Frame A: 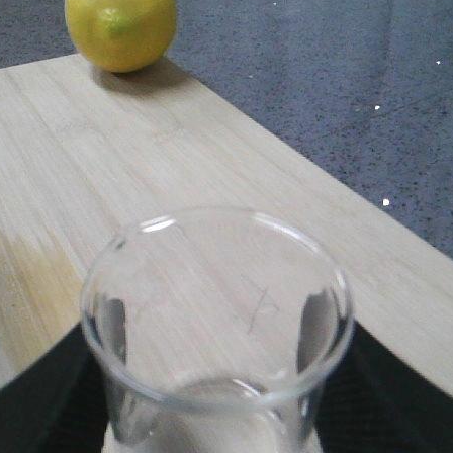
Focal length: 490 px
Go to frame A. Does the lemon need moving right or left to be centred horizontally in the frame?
Right
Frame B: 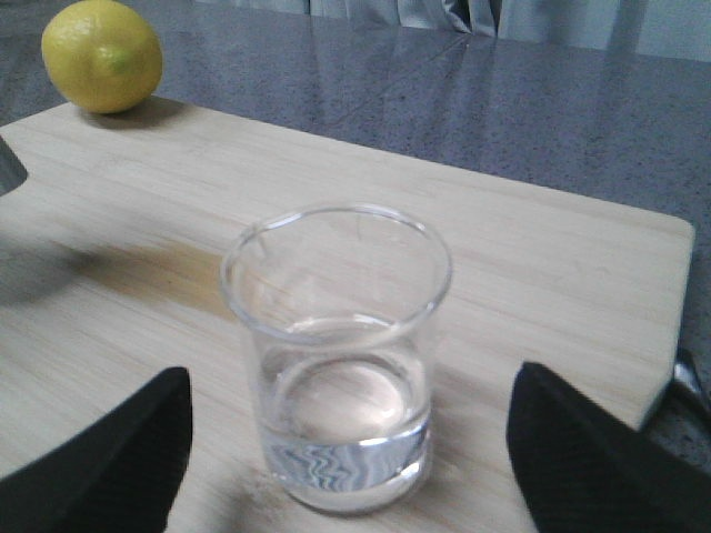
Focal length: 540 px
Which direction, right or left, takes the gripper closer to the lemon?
Left
